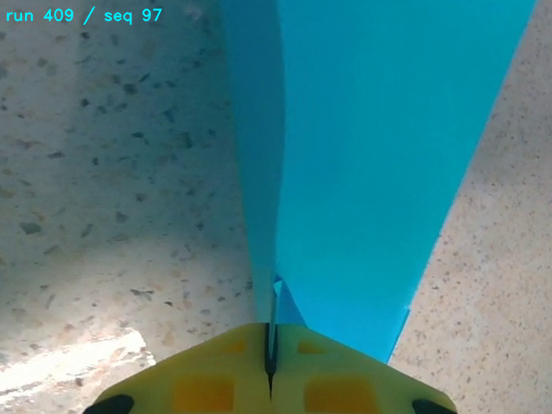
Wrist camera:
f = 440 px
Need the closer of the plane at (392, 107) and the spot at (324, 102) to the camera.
The spot at (324, 102) is closer to the camera.
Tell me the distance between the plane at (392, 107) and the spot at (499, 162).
I get 10.6 cm.
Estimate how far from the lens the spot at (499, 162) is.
Estimated at 24.6 cm.
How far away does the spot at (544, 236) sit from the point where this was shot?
That's 30.7 cm.
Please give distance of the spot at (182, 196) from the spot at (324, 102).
The distance is about 6.0 cm.
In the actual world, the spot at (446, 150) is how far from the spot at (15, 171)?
Best guess: 17.9 cm.
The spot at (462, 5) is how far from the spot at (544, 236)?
I'd say 18.8 cm.
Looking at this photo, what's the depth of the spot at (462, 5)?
The depth is 19.3 cm.
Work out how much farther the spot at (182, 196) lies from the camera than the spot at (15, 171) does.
My estimate is 2.8 cm.
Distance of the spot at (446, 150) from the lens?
Depth: 20.8 cm.
